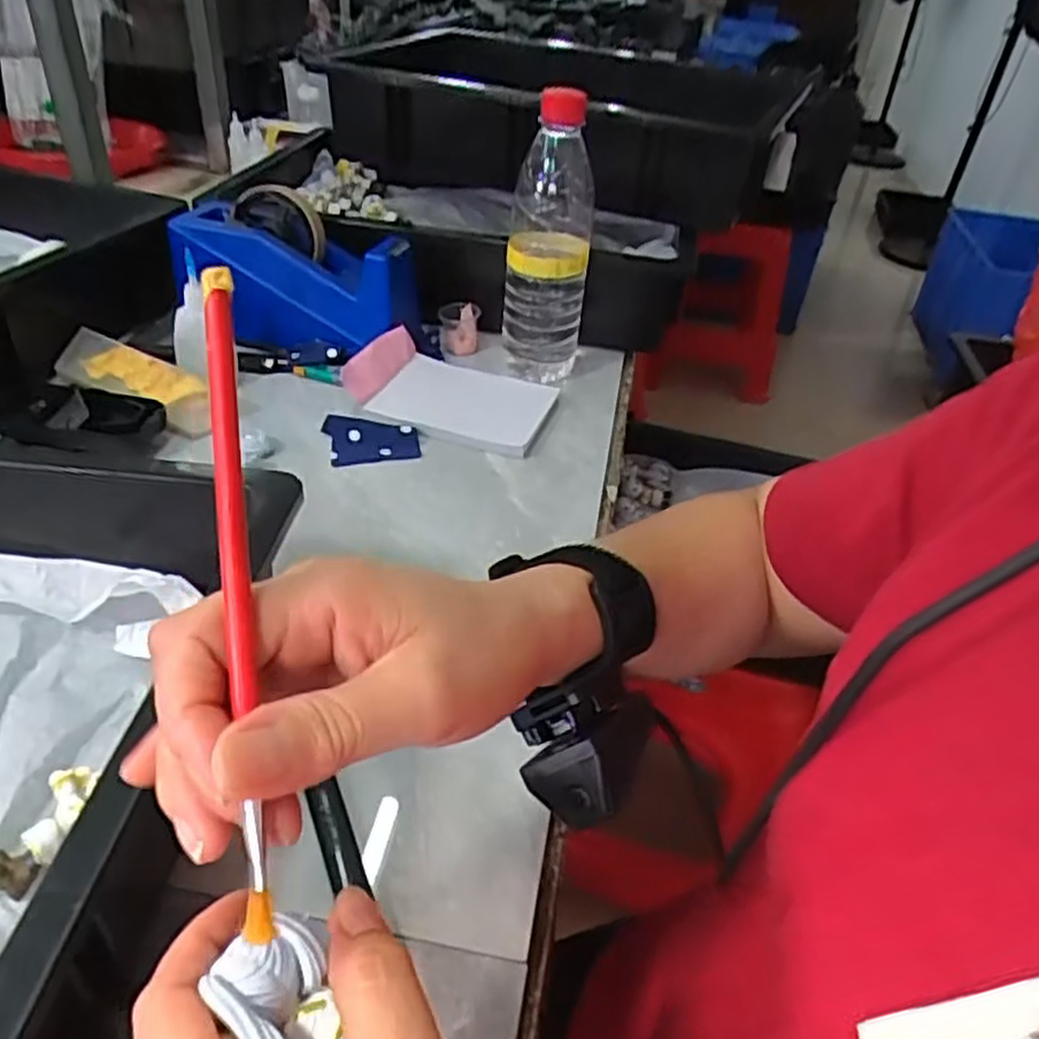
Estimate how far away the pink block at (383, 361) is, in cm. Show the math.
Endpoints: (347, 392), (410, 333)
Physical span ≈ 6.6 cm
Span in the image = √((410 - 347)² + (392 - 333)²) = 86 px
Focal length ≈ 800 px
Distance from the camera = focal length · physical span / span in the image = 800 · 6.6 / 86 = 61.4 cm
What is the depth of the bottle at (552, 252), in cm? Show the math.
Endpoints: (566, 87), (532, 382)
Physical span ≈ 22.4 cm
Span in the image = √((566 - 532)² + (382 - 87)²) = 297 px
Distance from the camera = focal length · physical span / span in the image = 800 · 22.4 / 297 = 60.3 cm
